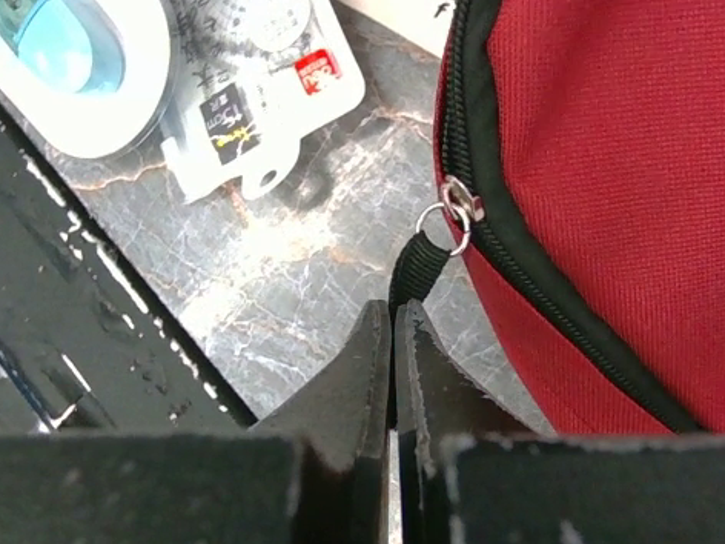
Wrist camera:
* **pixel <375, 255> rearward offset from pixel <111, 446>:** 8.0 in
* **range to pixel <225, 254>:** 9.9 in
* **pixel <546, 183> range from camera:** 6.3 in
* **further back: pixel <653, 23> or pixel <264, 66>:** pixel <264, 66>
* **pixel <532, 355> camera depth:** 7.0 in
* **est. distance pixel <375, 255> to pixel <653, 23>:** 4.8 in
